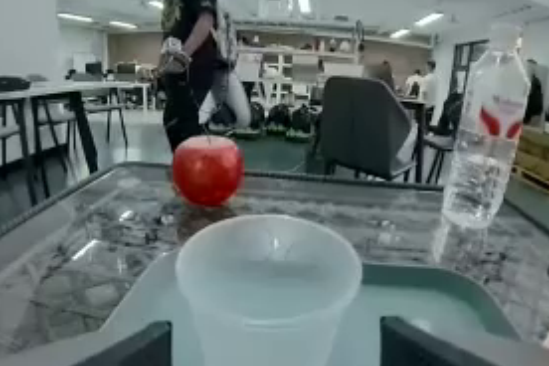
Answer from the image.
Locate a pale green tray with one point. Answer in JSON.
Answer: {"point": [474, 301]}
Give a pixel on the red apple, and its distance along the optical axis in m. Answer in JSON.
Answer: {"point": [207, 170], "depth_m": 0.30}
